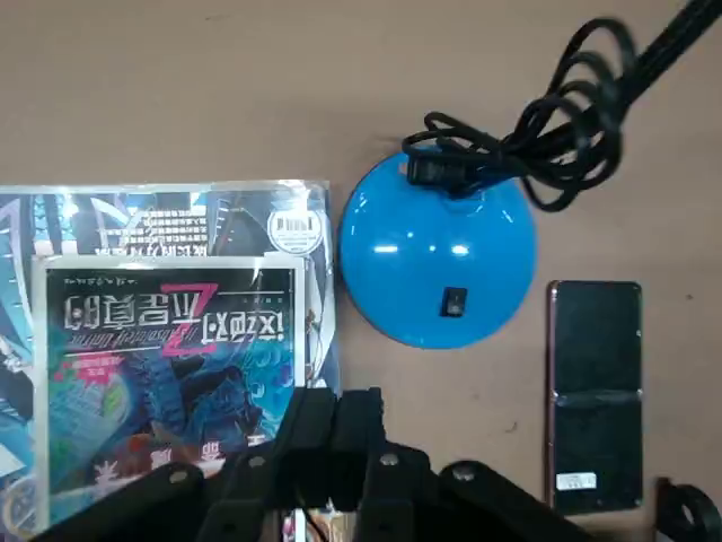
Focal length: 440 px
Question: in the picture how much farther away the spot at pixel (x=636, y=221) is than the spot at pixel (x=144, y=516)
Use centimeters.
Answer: Along the depth axis, the spot at pixel (x=636, y=221) lies beyond the spot at pixel (x=144, y=516) by 24.3 cm.

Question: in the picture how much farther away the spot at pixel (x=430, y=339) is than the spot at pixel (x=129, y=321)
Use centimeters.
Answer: Along the depth axis, the spot at pixel (x=430, y=339) lies beyond the spot at pixel (x=129, y=321) by 5.7 cm.

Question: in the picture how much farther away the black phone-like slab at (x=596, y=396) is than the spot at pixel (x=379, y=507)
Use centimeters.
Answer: Along the depth axis, the black phone-like slab at (x=596, y=396) lies beyond the spot at pixel (x=379, y=507) by 23.4 cm.

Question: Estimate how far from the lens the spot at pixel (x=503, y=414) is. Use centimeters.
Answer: The distance from the camera to the spot at pixel (x=503, y=414) is 31.1 cm.

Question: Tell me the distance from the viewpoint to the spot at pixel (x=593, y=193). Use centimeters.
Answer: The camera depth at the spot at pixel (x=593, y=193) is 32.4 cm.

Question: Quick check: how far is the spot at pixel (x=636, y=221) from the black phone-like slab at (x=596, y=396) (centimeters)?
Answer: The black phone-like slab at (x=596, y=396) lies at a distance from the spot at pixel (x=636, y=221) of about 13.6 cm.

